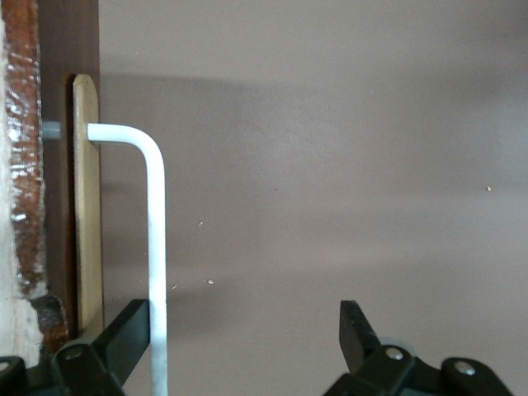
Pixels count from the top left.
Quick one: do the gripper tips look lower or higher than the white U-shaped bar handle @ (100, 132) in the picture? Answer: Lower
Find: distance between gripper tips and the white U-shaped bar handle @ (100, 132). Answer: About 11.4 centimeters
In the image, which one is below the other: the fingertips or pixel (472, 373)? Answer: Pixel (472, 373)
